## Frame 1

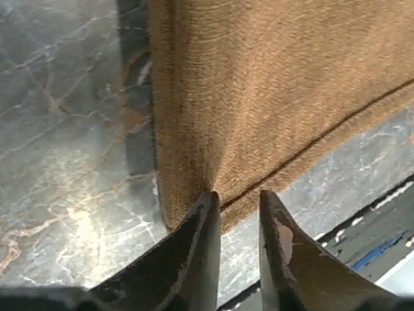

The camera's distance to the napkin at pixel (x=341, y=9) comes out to seventeen centimetres.
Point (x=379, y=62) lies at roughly twenty centimetres from the camera.
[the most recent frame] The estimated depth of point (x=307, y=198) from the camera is twenty-four centimetres.
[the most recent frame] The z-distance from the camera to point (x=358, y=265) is thirty-five centimetres.
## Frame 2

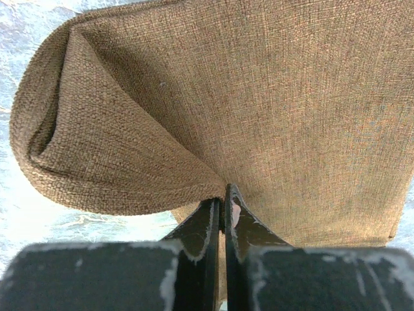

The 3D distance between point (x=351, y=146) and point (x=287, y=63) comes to eight centimetres.
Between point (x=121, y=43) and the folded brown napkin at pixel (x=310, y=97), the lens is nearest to point (x=121, y=43).
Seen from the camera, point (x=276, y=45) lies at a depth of twelve centimetres.
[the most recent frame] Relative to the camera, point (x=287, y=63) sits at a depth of thirteen centimetres.
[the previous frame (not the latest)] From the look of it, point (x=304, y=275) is eight centimetres from the camera.
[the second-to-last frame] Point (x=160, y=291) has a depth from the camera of eight centimetres.
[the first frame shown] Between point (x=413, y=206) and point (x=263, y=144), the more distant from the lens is point (x=413, y=206).
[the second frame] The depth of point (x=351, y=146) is seventeen centimetres.
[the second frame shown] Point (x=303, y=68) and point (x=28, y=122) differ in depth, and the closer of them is point (x=28, y=122).
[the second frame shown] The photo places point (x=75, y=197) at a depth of ten centimetres.
